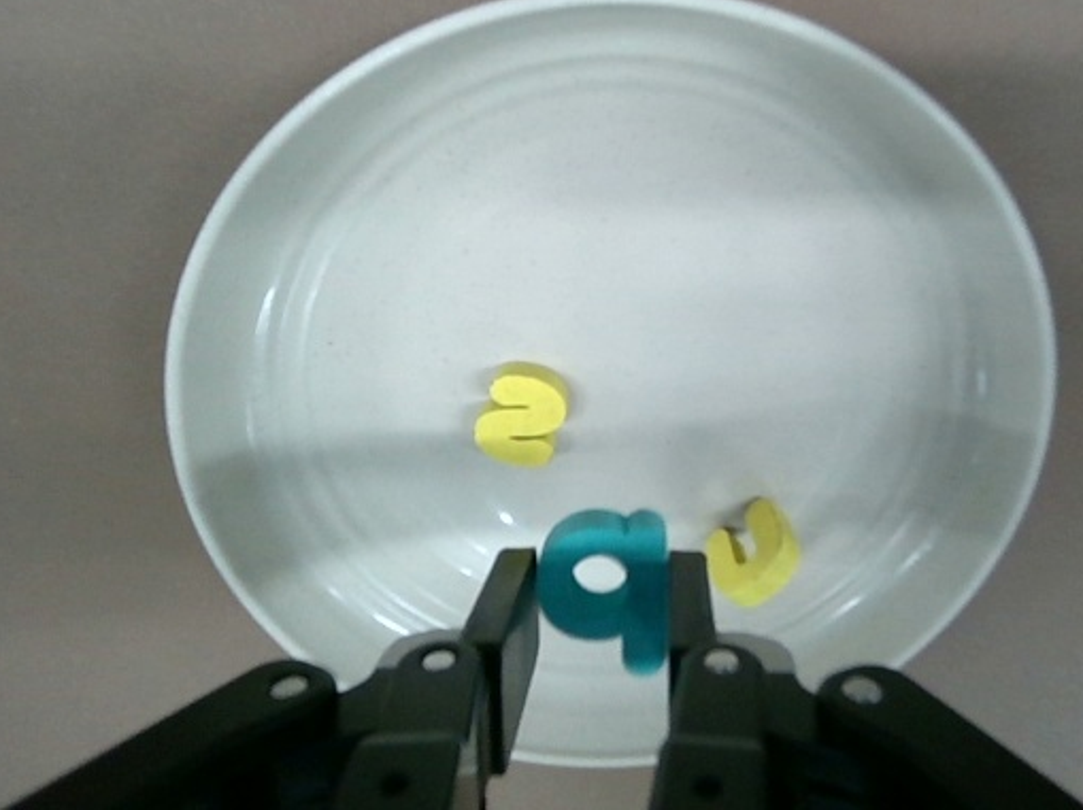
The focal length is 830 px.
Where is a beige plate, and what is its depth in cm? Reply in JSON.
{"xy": [613, 132], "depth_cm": 18.1}
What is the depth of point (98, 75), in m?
0.175
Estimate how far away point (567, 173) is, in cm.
18.4
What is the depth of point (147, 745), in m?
0.100
